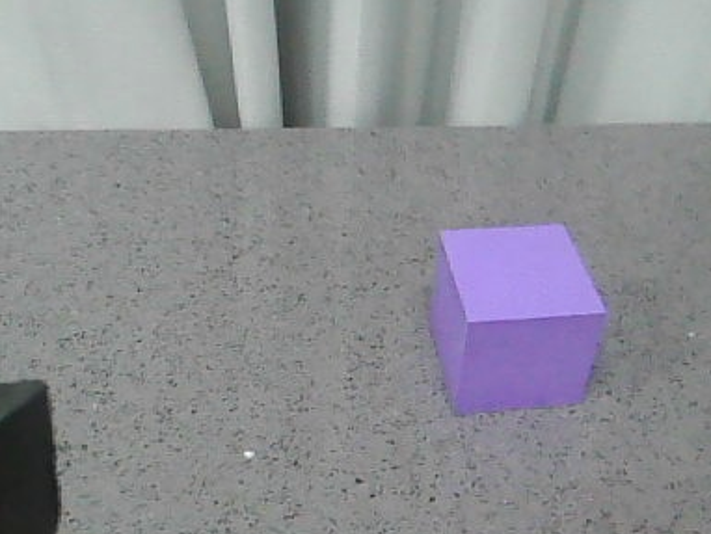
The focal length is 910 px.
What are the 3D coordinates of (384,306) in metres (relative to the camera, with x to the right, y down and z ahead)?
(0.015, 0.020, 0.467)

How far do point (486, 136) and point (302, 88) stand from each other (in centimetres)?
12.7

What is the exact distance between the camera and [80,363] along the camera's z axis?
1.420 feet

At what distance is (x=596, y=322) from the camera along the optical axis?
0.385m

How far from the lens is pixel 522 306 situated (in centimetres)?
38.4

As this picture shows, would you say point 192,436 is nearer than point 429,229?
Yes

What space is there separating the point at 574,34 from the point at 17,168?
365 millimetres

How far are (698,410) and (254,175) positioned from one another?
11.02 inches

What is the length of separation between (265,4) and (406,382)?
25.3 cm

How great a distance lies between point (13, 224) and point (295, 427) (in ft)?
0.685

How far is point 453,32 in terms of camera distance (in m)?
0.587

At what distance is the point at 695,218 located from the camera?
1.735ft

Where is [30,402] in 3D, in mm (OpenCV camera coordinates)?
(-31, 13, 91)

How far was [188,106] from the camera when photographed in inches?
22.73

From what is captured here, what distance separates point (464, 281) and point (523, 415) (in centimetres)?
7.1

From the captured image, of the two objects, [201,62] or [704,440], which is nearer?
[704,440]

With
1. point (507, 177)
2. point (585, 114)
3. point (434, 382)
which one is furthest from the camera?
point (585, 114)

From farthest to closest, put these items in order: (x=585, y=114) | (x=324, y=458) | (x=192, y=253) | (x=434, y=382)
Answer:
(x=585, y=114)
(x=192, y=253)
(x=434, y=382)
(x=324, y=458)

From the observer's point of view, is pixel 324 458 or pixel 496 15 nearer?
pixel 324 458

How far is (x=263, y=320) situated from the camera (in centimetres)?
45.6

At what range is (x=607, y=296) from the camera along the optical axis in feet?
1.563

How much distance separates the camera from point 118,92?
0.566 meters

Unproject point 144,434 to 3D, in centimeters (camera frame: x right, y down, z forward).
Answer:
(-9.1, 7.2, 40.4)
